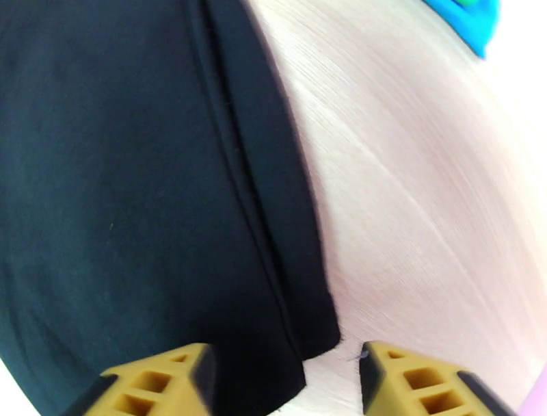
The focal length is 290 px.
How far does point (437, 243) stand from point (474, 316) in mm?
66

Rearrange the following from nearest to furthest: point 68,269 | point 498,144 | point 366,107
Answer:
point 68,269 → point 366,107 → point 498,144

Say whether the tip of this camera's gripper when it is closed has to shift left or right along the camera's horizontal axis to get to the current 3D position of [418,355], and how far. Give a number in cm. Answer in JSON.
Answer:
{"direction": "right", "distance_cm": 4.0}

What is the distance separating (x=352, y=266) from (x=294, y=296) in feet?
0.099

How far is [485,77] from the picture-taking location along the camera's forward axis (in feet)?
0.491

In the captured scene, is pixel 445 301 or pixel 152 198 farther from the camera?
pixel 445 301

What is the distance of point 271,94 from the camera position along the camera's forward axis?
4.64 inches

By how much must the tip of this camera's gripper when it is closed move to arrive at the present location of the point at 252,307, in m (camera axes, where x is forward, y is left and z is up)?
(0.027, 0.015, 0.010)

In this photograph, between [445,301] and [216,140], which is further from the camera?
[445,301]

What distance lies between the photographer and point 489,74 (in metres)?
0.151

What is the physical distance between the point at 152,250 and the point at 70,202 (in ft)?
0.155

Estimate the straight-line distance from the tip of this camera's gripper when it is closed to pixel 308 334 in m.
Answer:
0.035

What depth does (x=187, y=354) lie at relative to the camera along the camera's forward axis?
7.9cm

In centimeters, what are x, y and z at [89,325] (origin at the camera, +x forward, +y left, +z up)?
(10.4, 9.1, -5.2)

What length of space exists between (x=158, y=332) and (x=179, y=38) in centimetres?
13.5

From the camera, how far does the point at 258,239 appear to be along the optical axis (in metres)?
0.116

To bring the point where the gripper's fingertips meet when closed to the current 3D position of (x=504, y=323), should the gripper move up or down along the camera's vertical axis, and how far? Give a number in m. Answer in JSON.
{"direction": "down", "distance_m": 0.035}

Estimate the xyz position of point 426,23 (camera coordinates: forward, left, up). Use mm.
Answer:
(140, -97, 129)

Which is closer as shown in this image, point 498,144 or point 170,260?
point 170,260

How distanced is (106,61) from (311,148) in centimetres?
11.0

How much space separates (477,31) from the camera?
0.421 ft

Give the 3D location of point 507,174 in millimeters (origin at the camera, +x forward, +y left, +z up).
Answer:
(151, -158, 29)

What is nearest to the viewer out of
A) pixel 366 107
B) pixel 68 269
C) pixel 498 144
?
pixel 68 269

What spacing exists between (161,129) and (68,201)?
0.055 m

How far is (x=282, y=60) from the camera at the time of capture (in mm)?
122

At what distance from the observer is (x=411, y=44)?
13.6 cm

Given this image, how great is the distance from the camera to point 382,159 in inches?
5.15
